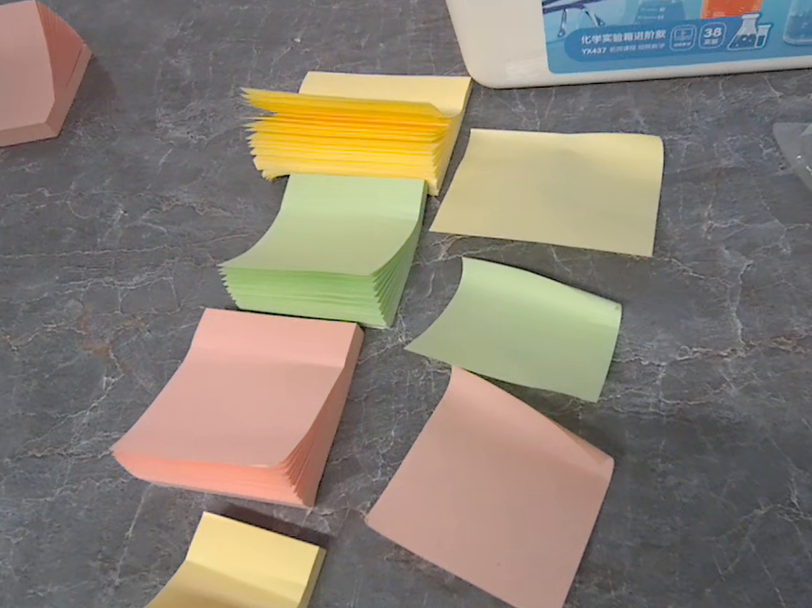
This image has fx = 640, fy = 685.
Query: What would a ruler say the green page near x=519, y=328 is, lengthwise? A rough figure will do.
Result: about 3 inches
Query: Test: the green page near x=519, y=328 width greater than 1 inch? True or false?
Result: true
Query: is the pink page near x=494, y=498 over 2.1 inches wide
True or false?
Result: true
